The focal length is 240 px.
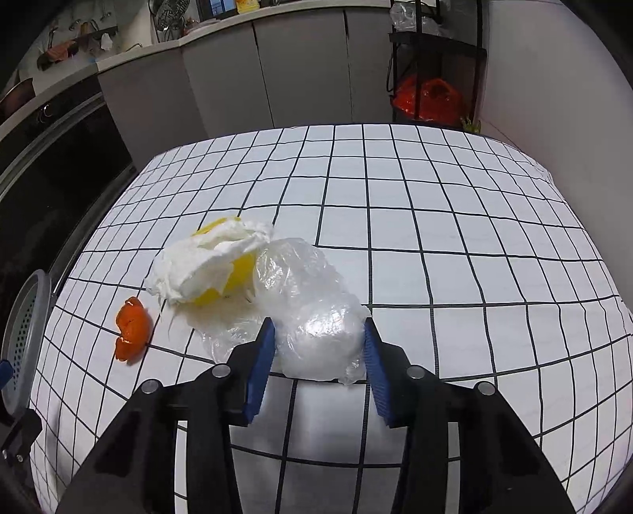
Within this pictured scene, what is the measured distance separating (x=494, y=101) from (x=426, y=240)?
60.3cm

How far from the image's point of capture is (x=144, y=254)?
0.20m

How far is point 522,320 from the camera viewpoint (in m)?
0.12

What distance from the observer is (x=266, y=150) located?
0.29 meters

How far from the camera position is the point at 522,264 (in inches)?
5.77

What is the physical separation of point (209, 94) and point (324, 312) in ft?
3.89

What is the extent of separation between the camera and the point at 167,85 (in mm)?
622

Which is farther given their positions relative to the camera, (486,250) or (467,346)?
(486,250)

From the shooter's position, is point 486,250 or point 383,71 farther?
point 383,71

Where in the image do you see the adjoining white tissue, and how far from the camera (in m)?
(206, 265), 0.112 m

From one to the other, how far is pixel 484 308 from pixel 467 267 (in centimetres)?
3.5

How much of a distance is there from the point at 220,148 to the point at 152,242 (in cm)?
19.1

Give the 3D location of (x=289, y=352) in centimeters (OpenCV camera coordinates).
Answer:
(-1.4, 3.9, 11.0)

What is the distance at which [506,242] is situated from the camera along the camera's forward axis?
6.38 inches

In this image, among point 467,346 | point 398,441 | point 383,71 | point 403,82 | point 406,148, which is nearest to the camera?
point 398,441

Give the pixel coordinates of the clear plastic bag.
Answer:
(313,316)

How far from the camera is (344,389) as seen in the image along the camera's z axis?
0.385ft

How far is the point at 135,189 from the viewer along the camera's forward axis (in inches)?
11.98

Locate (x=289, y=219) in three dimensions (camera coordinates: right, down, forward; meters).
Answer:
(-0.024, -0.042, 0.200)
